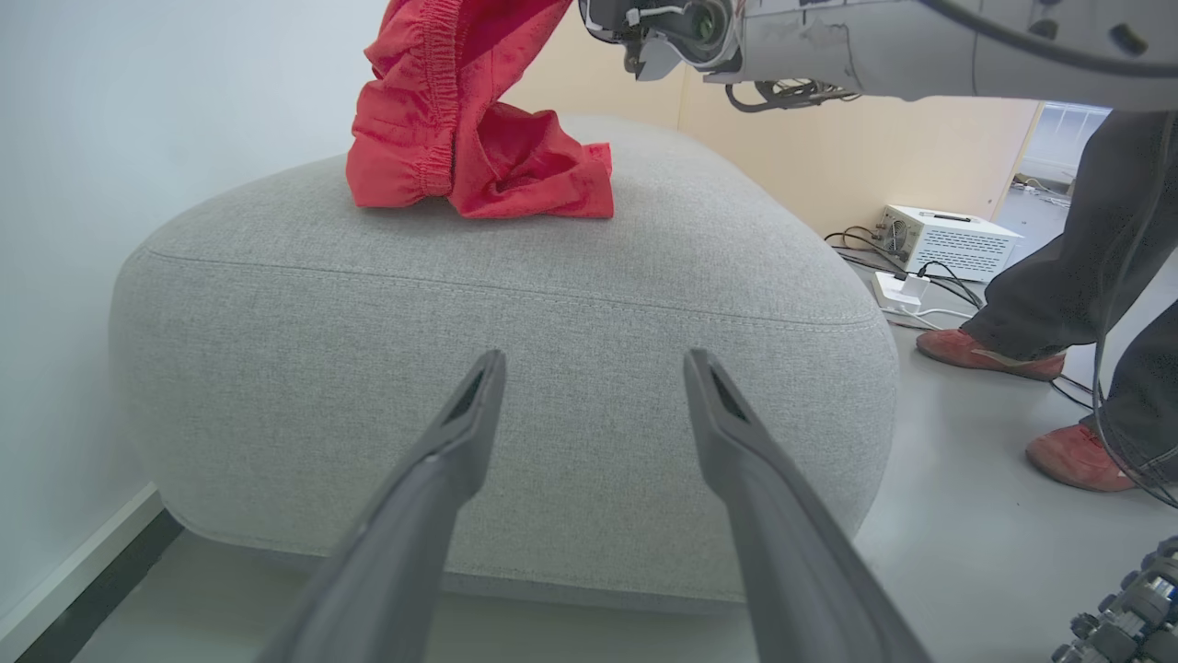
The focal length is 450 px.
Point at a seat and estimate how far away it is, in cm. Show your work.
Location: (505, 303)
Opposite edges: (110, 317), (898, 387)
Span in the image = √((898 − 110)² + (387 − 317)²) = 791 px
Actual span ≈ 50.5 cm
Distance from the camera = focal length × actual span / span in the image = 450 × 50.5 / 791 = 28.7 cm
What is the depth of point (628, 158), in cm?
47.7
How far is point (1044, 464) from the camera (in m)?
0.599
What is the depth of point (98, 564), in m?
0.341
